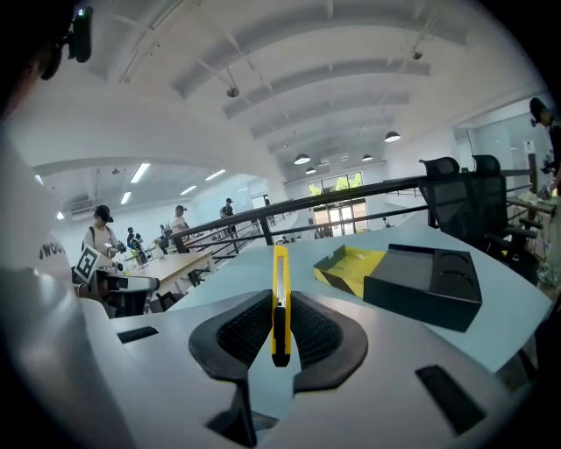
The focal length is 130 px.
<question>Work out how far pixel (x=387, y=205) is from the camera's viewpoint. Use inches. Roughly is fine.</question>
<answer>215 in.</answer>
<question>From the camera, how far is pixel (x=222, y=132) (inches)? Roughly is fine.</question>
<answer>Roughly 112 in.</answer>
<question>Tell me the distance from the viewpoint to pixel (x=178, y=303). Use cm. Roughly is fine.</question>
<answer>Around 42 cm.</answer>
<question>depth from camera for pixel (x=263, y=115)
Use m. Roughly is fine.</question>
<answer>Depth: 3.18 m.</answer>
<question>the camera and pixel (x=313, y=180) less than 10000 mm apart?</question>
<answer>yes</answer>
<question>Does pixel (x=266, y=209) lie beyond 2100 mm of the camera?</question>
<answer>no</answer>
